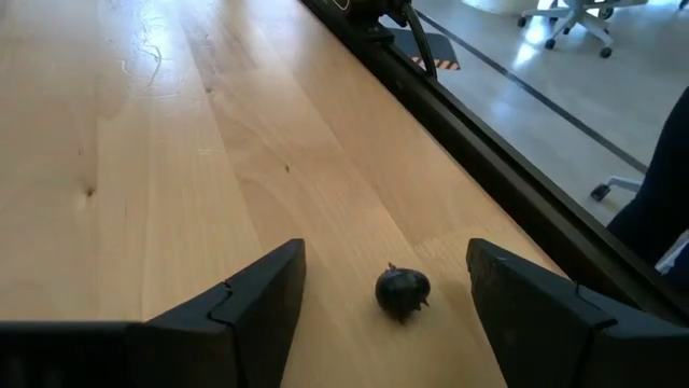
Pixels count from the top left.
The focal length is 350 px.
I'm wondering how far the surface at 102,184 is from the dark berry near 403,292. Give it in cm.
The distance is about 11.1 cm.
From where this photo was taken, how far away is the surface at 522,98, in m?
That's 1.781 m.
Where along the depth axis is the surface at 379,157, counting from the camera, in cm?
Maybe 15.0 cm.
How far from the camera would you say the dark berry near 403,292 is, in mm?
The camera is 98 mm from the dark berry near 403,292.
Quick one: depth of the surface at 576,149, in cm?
The surface at 576,149 sits about 151.6 cm away.
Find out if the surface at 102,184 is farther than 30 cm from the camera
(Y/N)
N.
